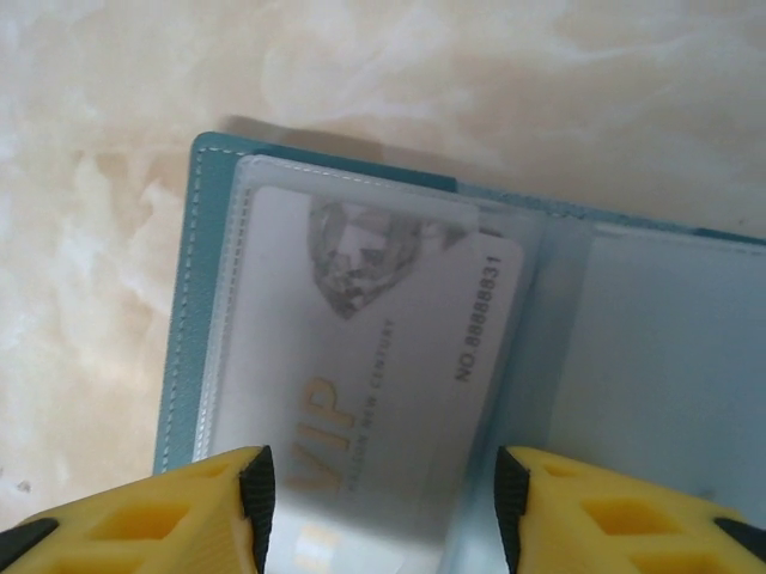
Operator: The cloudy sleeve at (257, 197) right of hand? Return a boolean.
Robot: False
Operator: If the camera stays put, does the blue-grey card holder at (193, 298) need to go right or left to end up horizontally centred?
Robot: right
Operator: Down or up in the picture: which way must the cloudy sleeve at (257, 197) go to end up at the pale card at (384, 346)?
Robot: down
